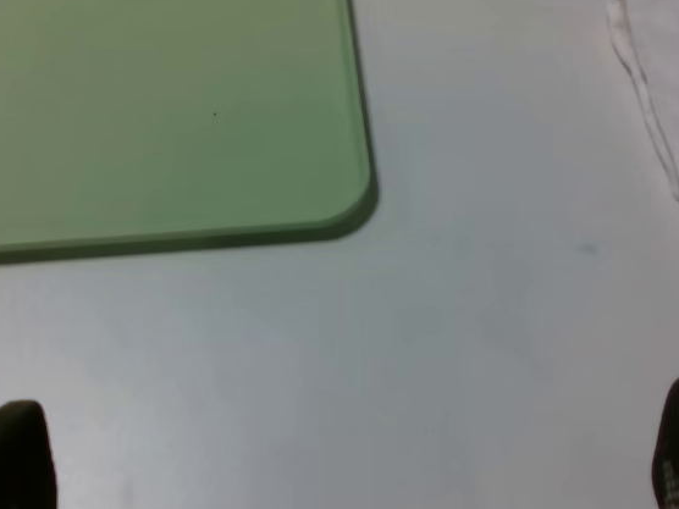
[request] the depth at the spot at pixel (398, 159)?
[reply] 42.3 cm.
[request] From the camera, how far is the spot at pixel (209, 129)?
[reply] I'd estimate 42.3 cm.
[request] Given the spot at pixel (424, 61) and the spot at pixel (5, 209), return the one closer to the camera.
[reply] The spot at pixel (5, 209) is nearer the lens.
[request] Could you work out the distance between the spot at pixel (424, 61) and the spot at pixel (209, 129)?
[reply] Roughly 13.9 cm in a straight line.
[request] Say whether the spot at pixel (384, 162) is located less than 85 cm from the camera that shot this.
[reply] Yes
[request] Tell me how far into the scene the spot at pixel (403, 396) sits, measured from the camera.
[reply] It's 35.8 cm away.
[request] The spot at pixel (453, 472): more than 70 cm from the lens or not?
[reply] No
